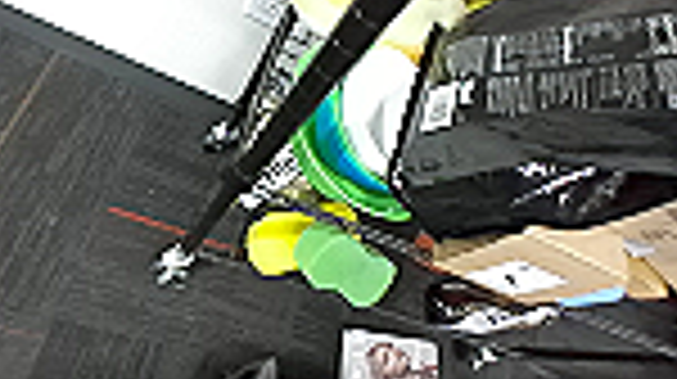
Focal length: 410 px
Is the spot at pixel (399, 205) at a shallower depth than the spot at pixel (182, 87)? Answer yes or no. yes
Estimate the real-world distance between the spot at pixel (399, 205) and the spot at pixel (539, 110). roughly 5.8 in
How much distance separates the camera from the spot at pixel (151, 295)? roughly 34.3 in
Let me know whether the spot at pixel (539, 110) is farther from the camera than 20 in. Answer yes or no. no
Which is closest to the camera between the spot at pixel (575, 254) and the spot at pixel (119, 11)? the spot at pixel (575, 254)
depth from camera for the spot at pixel (372, 2) roughly 7.9 in
Distance, the spot at pixel (372, 2) to the spot at pixel (575, 254)? roughly 14.1 in
